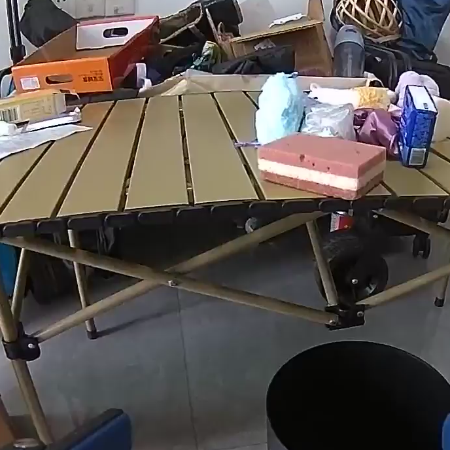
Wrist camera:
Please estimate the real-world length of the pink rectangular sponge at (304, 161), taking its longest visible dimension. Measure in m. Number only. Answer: 0.117
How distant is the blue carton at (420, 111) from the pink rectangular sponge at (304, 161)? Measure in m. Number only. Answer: 0.139
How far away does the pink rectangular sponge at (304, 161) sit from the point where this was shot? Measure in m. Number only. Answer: 0.419
